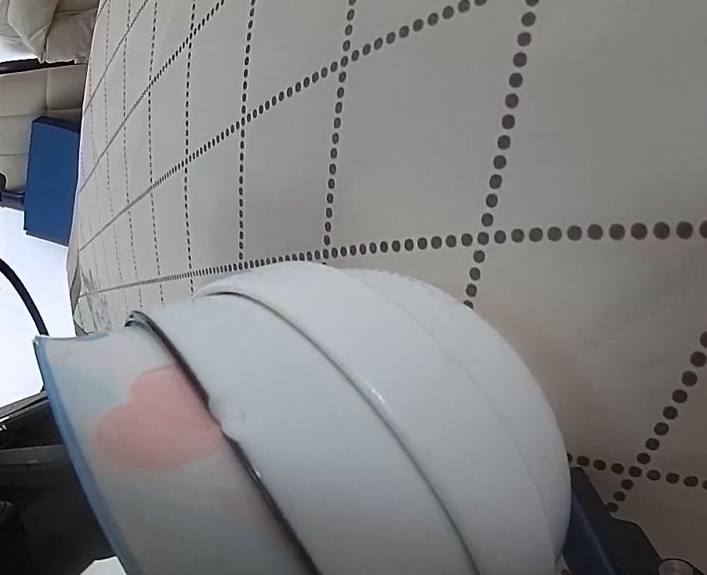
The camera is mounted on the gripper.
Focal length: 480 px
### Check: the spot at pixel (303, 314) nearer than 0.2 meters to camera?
yes

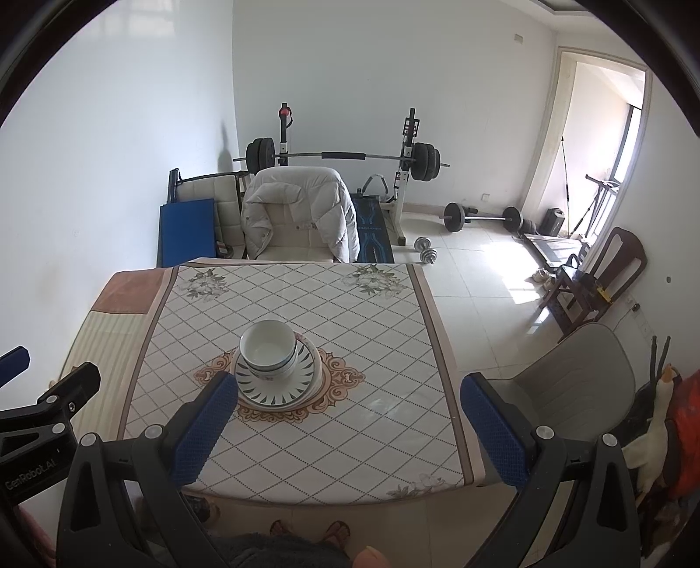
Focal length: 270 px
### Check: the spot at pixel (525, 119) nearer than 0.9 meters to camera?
no

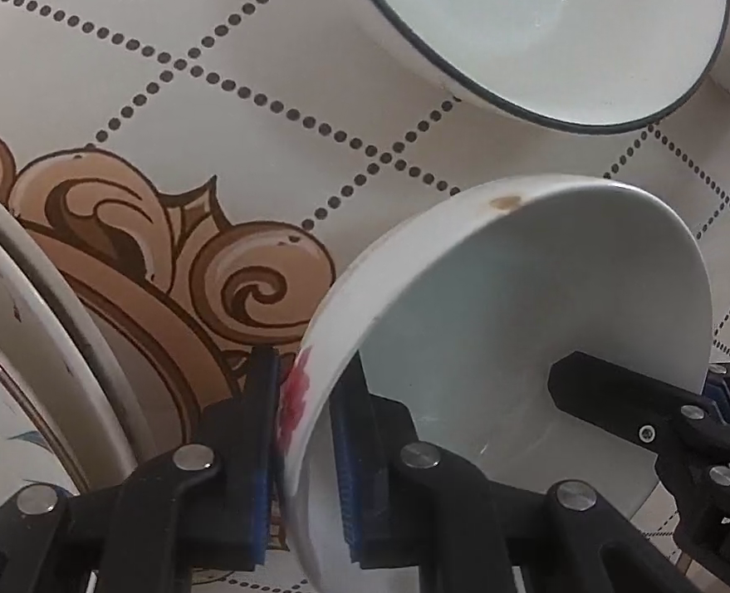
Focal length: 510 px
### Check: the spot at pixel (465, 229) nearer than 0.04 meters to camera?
no

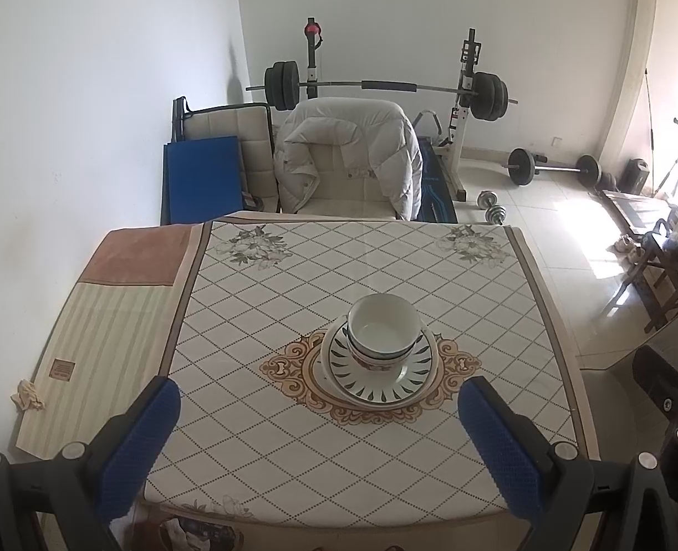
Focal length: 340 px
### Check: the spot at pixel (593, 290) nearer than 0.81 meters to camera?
no

